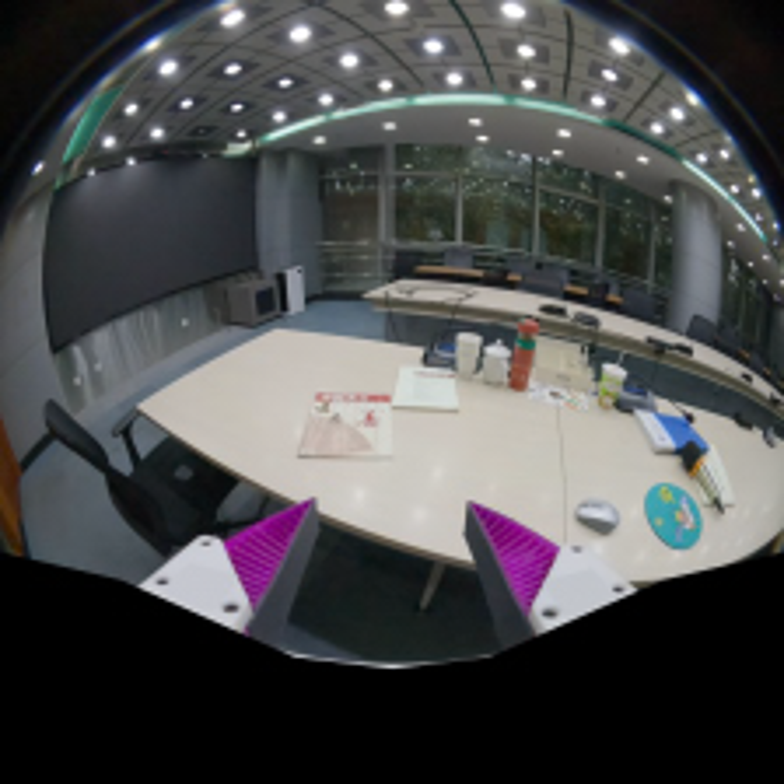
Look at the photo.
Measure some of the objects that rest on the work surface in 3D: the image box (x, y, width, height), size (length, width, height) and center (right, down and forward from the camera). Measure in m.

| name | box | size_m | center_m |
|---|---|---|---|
| white computer mouse | [574, 500, 46, 32] | [0.100, 0.057, 0.030] | [0.387, 0.237, 0.450] |

